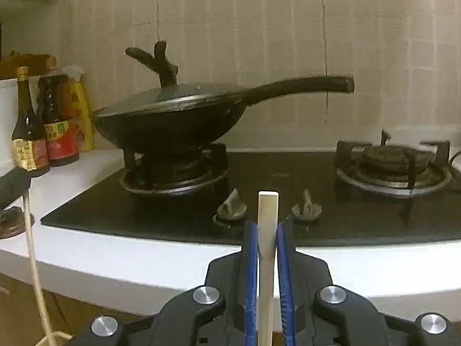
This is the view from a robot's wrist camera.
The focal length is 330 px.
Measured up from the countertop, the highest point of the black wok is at 18 centimeters.
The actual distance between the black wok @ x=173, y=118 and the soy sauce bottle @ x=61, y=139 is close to 48 centimeters.
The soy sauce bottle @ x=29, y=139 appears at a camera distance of 64 centimeters.
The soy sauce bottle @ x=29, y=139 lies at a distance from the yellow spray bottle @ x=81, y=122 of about 23 centimeters.
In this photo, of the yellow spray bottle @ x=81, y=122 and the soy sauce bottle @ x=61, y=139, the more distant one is the yellow spray bottle.
